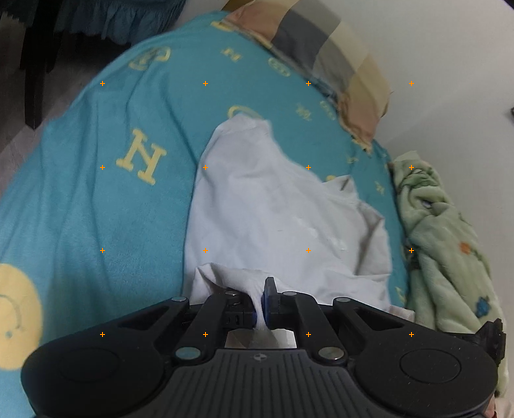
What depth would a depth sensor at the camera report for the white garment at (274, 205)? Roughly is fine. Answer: about 0.25 m
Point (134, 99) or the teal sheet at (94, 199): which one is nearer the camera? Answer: the teal sheet at (94, 199)
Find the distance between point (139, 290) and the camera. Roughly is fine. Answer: about 0.15 m
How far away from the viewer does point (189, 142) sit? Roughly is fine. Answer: about 0.25 m
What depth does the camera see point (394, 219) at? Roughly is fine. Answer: about 0.66 m
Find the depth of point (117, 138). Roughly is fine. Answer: about 0.20 m
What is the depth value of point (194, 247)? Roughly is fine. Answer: about 0.19 m
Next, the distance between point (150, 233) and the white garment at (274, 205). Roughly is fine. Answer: about 0.12 m
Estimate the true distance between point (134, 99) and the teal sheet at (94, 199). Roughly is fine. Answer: about 0.14 m
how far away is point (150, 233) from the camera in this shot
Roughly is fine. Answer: about 0.18 m
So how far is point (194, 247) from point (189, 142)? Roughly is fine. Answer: about 0.12 m
